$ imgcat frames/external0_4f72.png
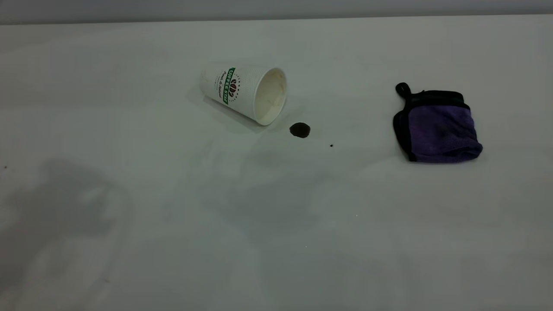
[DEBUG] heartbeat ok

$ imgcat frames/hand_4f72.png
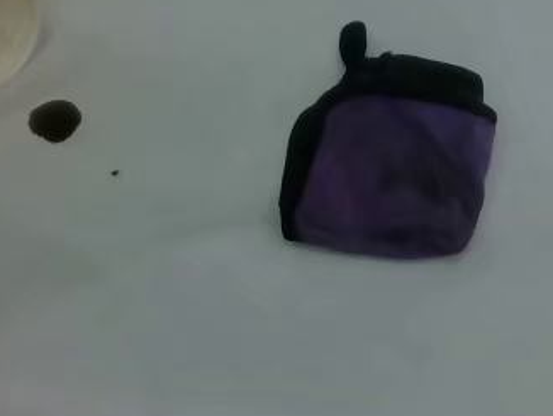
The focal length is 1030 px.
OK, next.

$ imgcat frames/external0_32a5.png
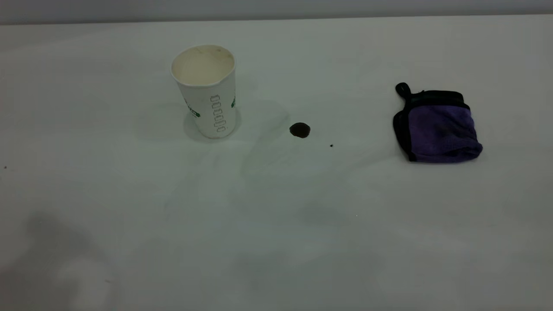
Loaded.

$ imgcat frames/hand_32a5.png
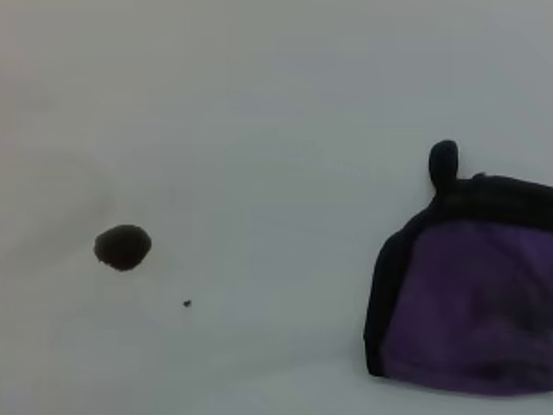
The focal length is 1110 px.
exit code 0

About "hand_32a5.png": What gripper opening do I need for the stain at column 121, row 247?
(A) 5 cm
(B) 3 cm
(B) 3 cm
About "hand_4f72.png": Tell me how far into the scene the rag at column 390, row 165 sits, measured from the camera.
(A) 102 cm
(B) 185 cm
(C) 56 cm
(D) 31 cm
(C) 56 cm
